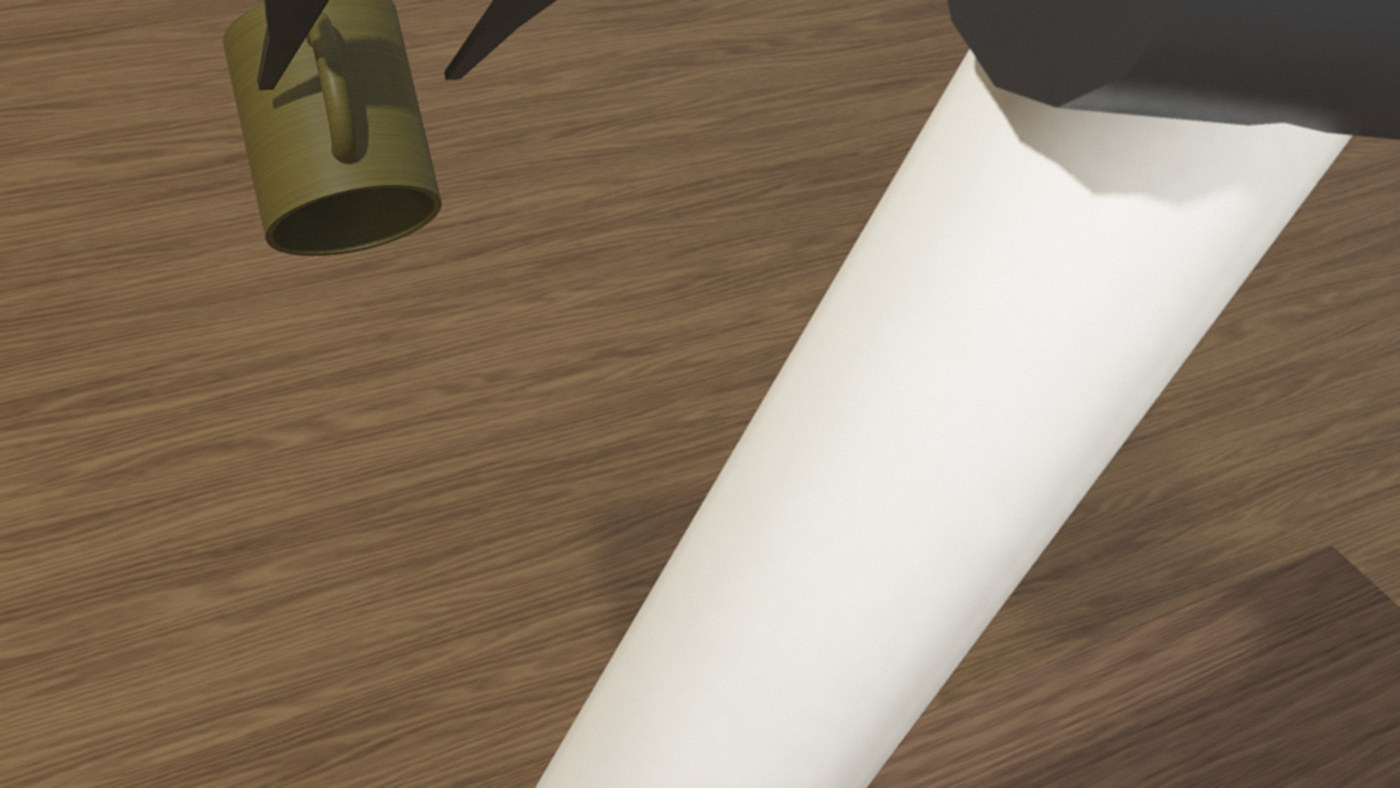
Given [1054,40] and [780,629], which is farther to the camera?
[780,629]

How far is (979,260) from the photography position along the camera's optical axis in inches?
23.30

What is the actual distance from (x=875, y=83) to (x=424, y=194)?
225.8 centimetres

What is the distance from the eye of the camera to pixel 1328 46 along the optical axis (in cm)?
51.4

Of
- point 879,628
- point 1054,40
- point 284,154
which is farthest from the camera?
point 284,154

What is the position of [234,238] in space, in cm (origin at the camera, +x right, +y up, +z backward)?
(-46.7, 15.6, -265.7)

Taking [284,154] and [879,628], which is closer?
[879,628]

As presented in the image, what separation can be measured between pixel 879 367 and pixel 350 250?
0.548 m

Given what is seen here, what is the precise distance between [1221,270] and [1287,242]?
2.851 m

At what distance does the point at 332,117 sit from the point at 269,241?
8.0 centimetres

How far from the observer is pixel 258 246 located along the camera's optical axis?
2.660 m

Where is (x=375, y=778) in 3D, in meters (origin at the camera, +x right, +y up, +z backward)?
(-0.265, -0.314, -2.160)

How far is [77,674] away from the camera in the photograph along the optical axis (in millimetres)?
2142

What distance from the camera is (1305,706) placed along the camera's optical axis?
129.2cm

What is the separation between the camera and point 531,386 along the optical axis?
262.8 centimetres

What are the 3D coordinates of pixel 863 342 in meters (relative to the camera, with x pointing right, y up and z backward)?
(0.039, 0.012, -0.627)

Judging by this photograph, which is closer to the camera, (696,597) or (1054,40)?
(1054,40)

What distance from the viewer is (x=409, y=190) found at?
113.2 centimetres

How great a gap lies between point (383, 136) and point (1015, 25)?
57.3 centimetres

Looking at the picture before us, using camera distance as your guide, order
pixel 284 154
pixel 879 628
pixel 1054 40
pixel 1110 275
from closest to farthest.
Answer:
pixel 1054 40, pixel 1110 275, pixel 879 628, pixel 284 154

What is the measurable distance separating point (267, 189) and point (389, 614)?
4.144ft

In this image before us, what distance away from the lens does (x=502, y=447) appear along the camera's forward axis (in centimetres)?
254.0

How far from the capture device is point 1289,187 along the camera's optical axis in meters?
0.569
